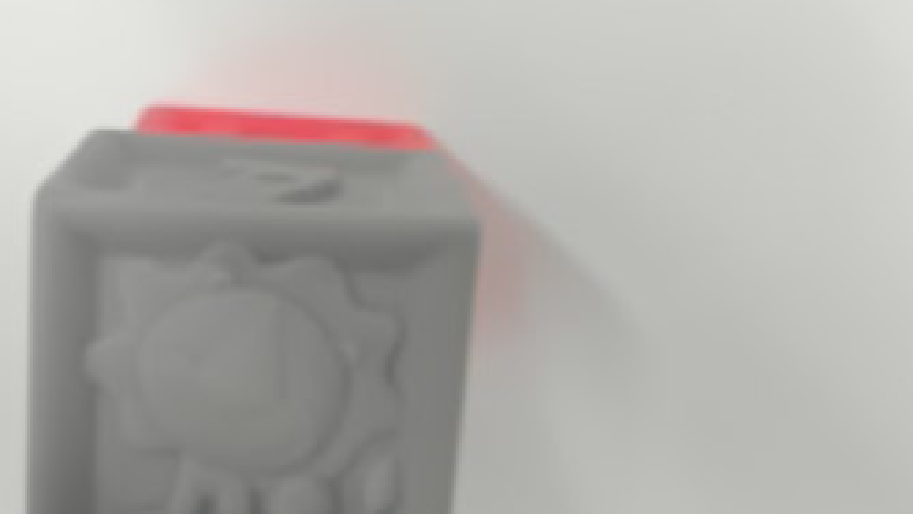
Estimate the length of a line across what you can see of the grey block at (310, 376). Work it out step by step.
Physical size ≈ 5.3 cm
Opposite edges: (33, 360), (462, 385)
Size in the image = √((462 - 33)² + (385 - 360)²) = 430 px
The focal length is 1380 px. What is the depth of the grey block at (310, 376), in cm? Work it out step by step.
Depth = focal length · physical size / size in the image = 1380 · 5.3 / 430 = 17.0 cm
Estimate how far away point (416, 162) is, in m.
0.234
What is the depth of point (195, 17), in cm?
26.2
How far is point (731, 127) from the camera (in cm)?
26.8
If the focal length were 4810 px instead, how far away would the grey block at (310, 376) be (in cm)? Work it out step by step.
Depth = focal length · physical size / size in the image = 4810 · 5.3 / 430 = 59.3 cm
